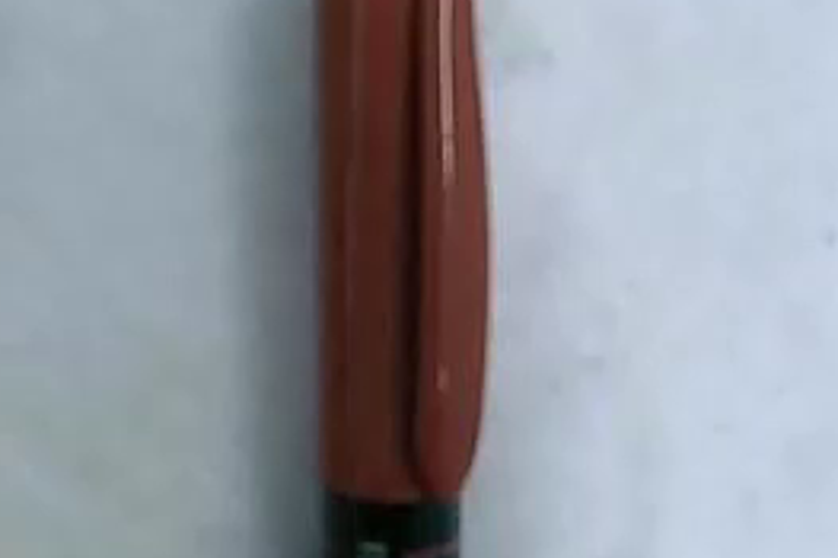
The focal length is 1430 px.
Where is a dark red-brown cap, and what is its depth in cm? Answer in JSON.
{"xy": [396, 39], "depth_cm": 11.1}
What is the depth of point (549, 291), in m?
0.124
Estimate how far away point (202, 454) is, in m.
0.128
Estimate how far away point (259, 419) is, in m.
0.127
